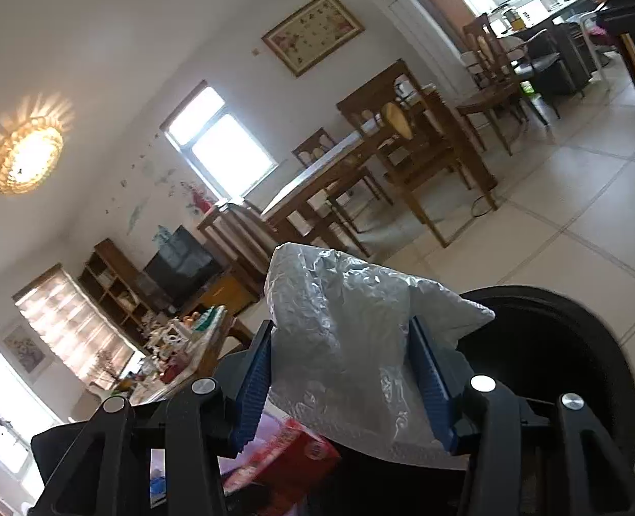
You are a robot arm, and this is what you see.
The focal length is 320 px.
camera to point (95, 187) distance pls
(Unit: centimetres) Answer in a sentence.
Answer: It's roughly 363 centimetres from the lens.
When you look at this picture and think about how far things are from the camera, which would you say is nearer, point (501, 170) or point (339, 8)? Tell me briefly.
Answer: Looks like point (501, 170).
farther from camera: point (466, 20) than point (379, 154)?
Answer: yes
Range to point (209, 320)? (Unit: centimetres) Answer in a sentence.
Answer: The depth is 233 centimetres.
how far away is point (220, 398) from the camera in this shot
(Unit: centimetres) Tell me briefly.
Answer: Maybe 7 centimetres.
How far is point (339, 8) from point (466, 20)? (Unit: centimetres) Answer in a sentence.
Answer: The distance is about 140 centimetres.
